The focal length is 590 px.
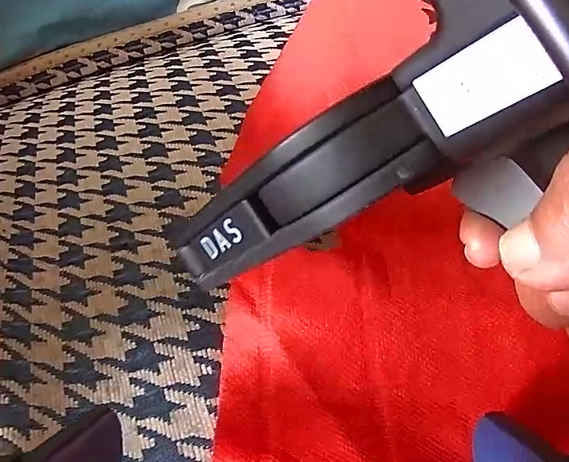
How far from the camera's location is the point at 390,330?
184 mm

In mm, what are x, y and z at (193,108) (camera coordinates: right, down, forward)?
(-52, -71, 334)

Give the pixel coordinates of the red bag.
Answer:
[371, 379]

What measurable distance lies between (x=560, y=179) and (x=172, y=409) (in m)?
0.14

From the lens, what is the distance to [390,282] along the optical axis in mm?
198

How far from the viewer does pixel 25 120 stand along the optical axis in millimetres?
364

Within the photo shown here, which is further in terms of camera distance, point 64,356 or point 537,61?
point 64,356

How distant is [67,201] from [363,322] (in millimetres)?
171

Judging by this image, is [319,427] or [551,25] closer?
[551,25]

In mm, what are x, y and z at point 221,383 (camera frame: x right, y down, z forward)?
(-20, 47, 180)

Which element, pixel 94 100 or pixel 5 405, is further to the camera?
pixel 94 100

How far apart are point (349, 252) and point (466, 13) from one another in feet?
0.41

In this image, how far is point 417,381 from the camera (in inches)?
6.74

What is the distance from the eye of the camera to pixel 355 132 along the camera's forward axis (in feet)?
0.36

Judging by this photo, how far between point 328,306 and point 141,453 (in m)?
0.08

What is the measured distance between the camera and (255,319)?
192 millimetres

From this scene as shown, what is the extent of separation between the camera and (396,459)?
0.495 feet

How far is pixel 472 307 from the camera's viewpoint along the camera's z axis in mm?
189
